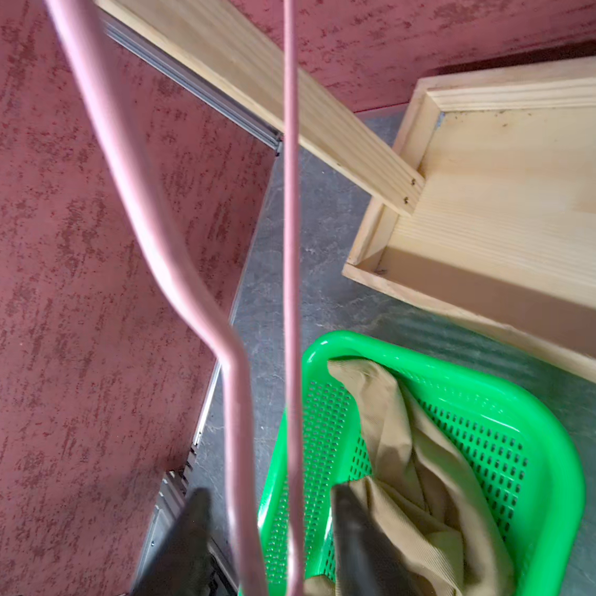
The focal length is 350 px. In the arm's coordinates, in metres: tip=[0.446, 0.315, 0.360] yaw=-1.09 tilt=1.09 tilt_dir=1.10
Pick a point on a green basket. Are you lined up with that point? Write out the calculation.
Green basket: pixel (505, 431)
Going straight down, the gripper lands at: (291, 506)
Gap right in the image ≈ -0.030 m, ignoring height (the point only appears right of the landing spot because of the viewpoint)
Gap up in the image ≈ 0.029 m
Image right, in the arm's axes = (cos(yaw), sin(yaw)) = (cos(-1.09), sin(-1.09)) = (0.462, -0.887)
Image up, in the arm's axes = (-sin(yaw), cos(yaw)) = (0.887, 0.462)
Move = gap right × image right + gap up × image up = -0.030 × (0.462, -0.887) + 0.029 × (0.887, 0.462) = (0.012, 0.040) m
New position = tip + move = (0.446, 0.315) + (0.012, 0.040) = (0.458, 0.355) m
Length of the move = √(0.012² + 0.040²) = 0.042 m
Lined up (within 0.02 m)? 0.042 ≥ 0.02, so no
